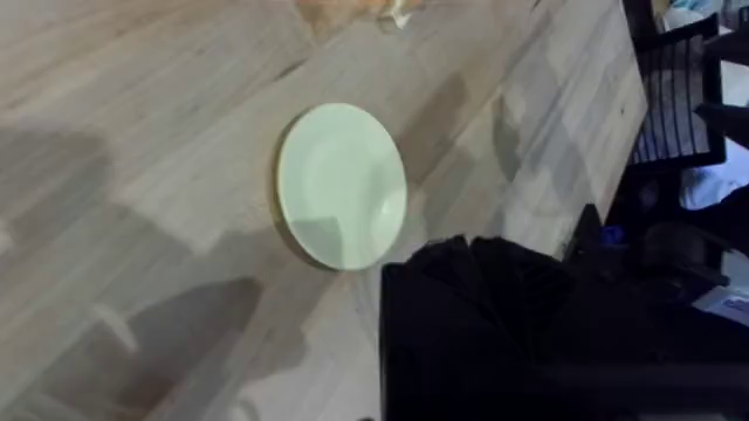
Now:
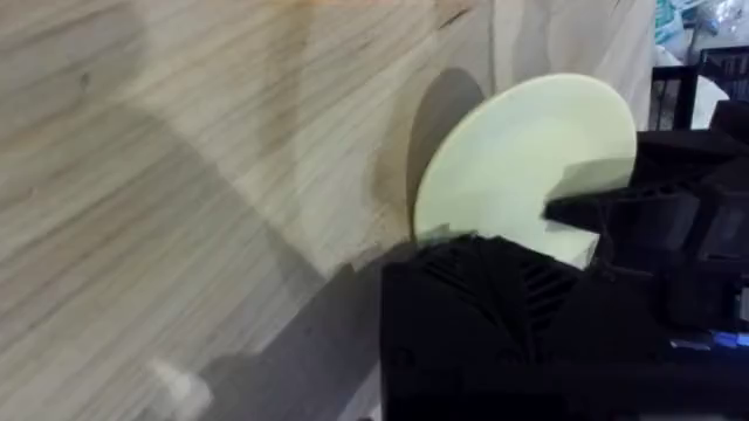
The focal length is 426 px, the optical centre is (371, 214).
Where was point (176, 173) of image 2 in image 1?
[58, 204]
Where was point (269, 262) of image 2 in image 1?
[136, 250]
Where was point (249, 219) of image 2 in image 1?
[116, 225]
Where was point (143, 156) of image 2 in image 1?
[35, 197]
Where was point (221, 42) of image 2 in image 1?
[78, 131]
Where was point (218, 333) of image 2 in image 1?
[102, 293]
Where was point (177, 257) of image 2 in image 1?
[65, 249]
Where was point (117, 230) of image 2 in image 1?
[25, 236]
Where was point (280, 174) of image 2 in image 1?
[136, 197]
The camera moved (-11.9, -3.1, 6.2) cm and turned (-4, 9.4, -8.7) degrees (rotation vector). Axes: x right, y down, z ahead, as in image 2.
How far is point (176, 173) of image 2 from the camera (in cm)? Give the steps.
In image 1: (58, 204)
Lens distortion: small
Without the rotation = (58, 204) rotated by (4, -9.4, 8.7) degrees = (-60, 109)
Disparity in x = -60 − 176 = -236 px
Pixels from centre = -60 − 371 = -431 px
Depth = (focal length × move right − pixels from centre × move ahead) ÷ disparity = (426 × (-11.9) − (-431) × 6.2) ÷ (-236) = (-5069.4 − (-2672.2)) ÷ (-236) = -2397.2 ÷ (-236) = 10.2 cm
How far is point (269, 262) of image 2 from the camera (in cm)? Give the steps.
In image 1: (136, 250)
Lens distortion: small
Without the rotation = (136, 250) rotated by (4, -9.4, 8.7) degrees = (34, 177)
Disparity in x = 34 − 269 = -235 px
Pixels from centre = 34 − 371 = -337 px
Depth = (focal length × move right − pixels from centre × move ahead) ÷ disparity = (426 × (-11.9) − (-337) × 6.2) ÷ (-235) = (-5069.4 − (-2089.4)) ÷ (-235) = -2980 ÷ (-235) = 12.7 cm
